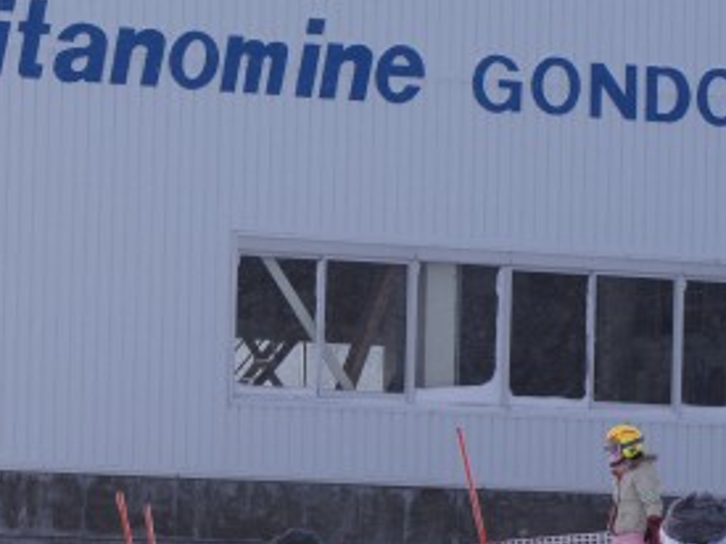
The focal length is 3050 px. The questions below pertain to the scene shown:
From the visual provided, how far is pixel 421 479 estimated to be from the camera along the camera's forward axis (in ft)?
83.3

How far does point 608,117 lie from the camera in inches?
1033

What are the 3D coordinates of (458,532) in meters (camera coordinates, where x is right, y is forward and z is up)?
(0.79, 25.46, -2.16)

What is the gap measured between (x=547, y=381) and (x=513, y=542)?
1596 mm

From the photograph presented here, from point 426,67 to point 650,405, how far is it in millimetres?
3538

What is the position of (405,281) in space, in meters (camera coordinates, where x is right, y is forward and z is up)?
(0.35, 25.71, -0.08)

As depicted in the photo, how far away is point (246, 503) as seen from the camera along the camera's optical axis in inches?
973

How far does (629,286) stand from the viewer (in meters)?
26.4

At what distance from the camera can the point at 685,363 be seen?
26.5 m

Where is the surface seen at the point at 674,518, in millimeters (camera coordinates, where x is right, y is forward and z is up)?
(933, 9233, -742)

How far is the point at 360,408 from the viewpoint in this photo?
25.3 m

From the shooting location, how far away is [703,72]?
87.1 feet

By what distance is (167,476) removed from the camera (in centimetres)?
2459

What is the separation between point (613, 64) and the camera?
2626cm

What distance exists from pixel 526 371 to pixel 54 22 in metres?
5.06

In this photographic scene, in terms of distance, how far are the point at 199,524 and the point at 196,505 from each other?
0.50ft

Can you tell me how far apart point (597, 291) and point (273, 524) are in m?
3.67

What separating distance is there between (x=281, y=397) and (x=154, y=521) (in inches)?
60.2
